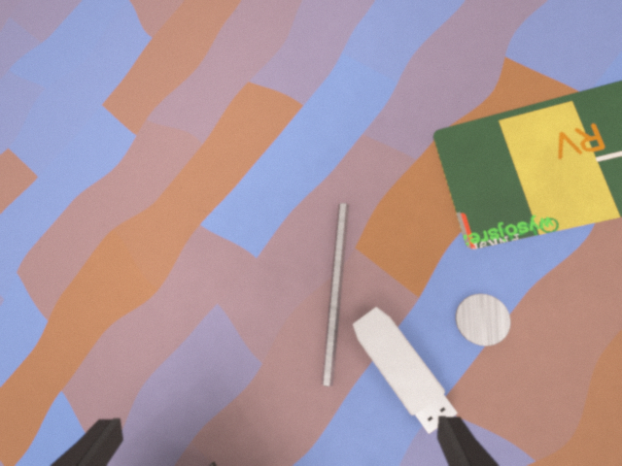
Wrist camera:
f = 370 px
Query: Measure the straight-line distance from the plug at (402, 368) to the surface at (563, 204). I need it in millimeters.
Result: About 90 mm.
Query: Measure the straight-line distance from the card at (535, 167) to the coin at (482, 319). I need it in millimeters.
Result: About 65 mm.
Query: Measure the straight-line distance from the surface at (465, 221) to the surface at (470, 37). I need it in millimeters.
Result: About 86 mm.
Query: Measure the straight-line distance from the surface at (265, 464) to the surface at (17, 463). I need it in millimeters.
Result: About 118 mm.
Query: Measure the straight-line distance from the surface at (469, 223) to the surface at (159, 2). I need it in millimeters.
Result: About 204 mm.
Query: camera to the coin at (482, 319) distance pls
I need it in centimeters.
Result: That's 14.3 cm.
